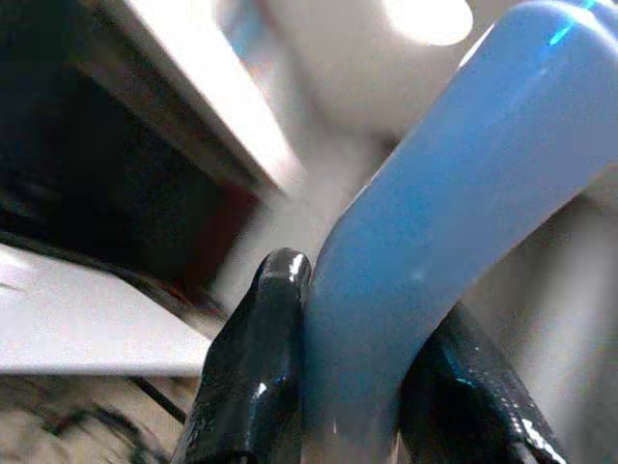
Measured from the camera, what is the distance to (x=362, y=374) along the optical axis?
0.064m

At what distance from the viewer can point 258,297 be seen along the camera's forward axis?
0.219ft

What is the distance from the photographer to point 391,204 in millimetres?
58

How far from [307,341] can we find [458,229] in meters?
0.031

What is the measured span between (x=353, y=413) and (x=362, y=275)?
26mm

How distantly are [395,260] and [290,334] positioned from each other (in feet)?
0.065

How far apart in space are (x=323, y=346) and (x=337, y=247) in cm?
1.7

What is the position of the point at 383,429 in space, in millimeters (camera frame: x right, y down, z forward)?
(14, 36, 70)

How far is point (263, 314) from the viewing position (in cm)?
6.3

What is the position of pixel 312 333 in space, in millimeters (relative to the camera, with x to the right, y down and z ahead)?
(1, 18, 66)

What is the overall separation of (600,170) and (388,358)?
0.145 feet

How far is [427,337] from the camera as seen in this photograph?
6.1 cm

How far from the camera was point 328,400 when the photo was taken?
0.067 m

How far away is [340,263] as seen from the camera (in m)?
0.062

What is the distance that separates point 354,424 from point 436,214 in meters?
0.040

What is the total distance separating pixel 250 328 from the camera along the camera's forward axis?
0.198 feet

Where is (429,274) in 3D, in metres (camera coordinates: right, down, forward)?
(0.018, 0.007, 0.057)

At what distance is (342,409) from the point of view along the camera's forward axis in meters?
0.068
